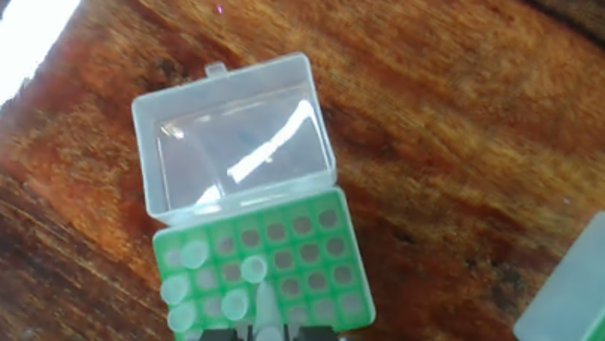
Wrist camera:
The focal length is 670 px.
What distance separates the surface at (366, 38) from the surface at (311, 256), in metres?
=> 0.212m
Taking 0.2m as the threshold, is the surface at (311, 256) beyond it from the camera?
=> yep
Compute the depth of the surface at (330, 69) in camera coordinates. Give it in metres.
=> 0.550m
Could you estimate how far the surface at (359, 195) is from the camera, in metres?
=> 0.551m
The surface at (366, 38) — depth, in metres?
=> 0.548m
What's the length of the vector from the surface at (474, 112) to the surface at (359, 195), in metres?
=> 0.113m
